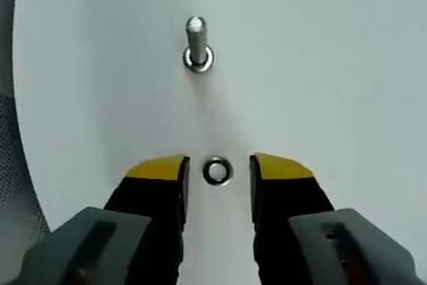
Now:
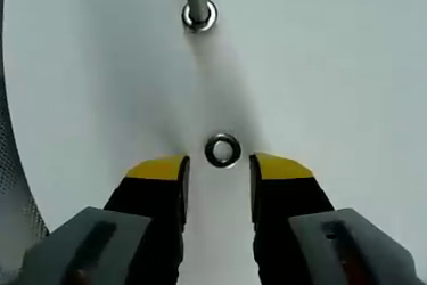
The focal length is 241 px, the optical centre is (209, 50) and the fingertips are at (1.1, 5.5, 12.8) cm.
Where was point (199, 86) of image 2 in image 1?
[197, 116]
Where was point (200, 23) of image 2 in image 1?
[199, 65]
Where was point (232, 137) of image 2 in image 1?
[226, 161]
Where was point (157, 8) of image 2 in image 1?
[158, 48]
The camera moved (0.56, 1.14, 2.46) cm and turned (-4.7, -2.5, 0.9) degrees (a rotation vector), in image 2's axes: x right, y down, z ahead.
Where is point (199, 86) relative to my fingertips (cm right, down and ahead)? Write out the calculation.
Match in image 1: (197, 116)
Lens distortion: too large to triangulate
Depth by eye ≈ 13.7 cm
Right of the camera = (x − centre x) × depth / focal length = (199 − 209) × 13.7 / 241 = -0.6 cm
Down from the camera = (y − centre y) × depth / focal length = (86 − 50) × 13.7 / 241 = 2.0 cm
From the fingertips = (right, down, depth) − fingertips = (-0.6, 2.0, 13.7) − (1.1, 5.5, 12.8) = (-1.7, -3.5, 0.9) cm
Between the fingers? no
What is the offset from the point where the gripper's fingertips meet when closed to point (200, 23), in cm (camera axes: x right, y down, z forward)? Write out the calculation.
Match in image 1: (199, 65)
Lens distortion: small
Without the rotation = (199, 65) rotated by (4.7, 2.5, -0.9) degrees = (210, 45)
Disparity in y = 45 − 23 = 22 px
Pixels from centre = 45 − 50 = -5 px
Depth = (focal length × move down − pixels from centre × move ahead) / disparity = (241 × 1.14 − (-5) × 2.46) / 22 = (274.74 − (-12.3)) / 22 = 287.04 / 22 = 13.0 cm
Right of the camera = (x − centre x) × depth / focal length = (200 − 209) × 13.0 / 241 = -0.5 cm
Down from the camera = (y − centre y) × depth / focal length = (23 − 50) × 13.0 / 241 = -1.5 cm
From the fingertips = (right, down, depth) − fingertips = (-0.5, -1.5, 13.0) − (1.1, 5.5, 12.8) = (-1.6, -7.0, 0.2) cm
Between the fingers? no
